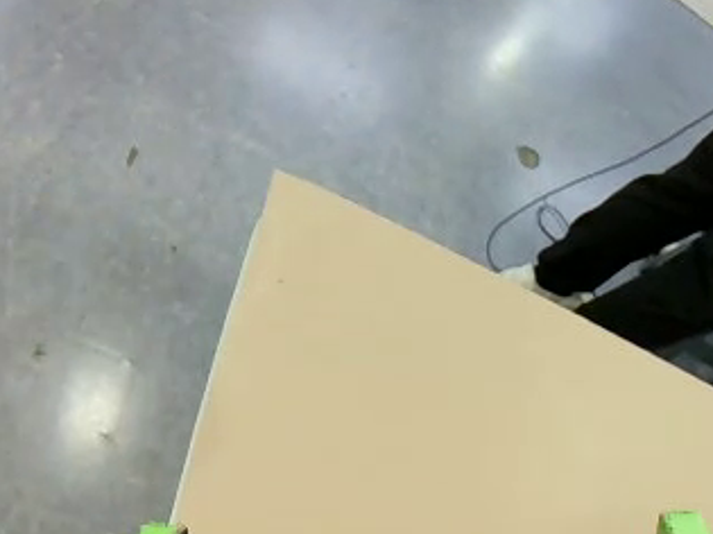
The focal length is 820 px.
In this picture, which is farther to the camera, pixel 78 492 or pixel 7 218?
pixel 7 218

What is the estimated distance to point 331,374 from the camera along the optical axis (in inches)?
19.41

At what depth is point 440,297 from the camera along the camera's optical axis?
22.20 inches

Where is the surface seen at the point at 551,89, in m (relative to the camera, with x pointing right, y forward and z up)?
(0.568, 2.343, 0.529)

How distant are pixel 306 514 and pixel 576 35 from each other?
2.47 meters

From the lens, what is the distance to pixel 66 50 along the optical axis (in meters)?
1.56

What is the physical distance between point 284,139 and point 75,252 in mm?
548

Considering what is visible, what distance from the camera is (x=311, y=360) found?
1.611 feet

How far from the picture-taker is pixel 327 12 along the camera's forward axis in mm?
2007

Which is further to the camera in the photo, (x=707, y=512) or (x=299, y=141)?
(x=299, y=141)

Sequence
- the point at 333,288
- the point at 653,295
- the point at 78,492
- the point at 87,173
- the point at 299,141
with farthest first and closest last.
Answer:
1. the point at 299,141
2. the point at 87,173
3. the point at 653,295
4. the point at 78,492
5. the point at 333,288

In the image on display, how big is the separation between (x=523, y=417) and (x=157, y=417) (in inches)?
34.49

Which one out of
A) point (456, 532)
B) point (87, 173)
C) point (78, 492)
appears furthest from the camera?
point (87, 173)

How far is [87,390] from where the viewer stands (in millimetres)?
1259

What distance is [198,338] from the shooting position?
1.40 metres

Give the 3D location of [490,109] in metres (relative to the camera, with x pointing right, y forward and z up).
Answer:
(0.352, 2.145, 0.422)

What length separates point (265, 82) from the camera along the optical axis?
1.78 metres

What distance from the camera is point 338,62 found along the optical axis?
6.327 ft

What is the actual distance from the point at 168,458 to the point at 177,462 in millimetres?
16

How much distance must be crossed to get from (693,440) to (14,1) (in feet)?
5.01

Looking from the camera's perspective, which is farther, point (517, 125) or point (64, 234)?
point (517, 125)

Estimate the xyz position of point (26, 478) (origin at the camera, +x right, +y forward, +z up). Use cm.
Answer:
(-50.1, 114.1, -31.1)

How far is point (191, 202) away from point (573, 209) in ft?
3.48
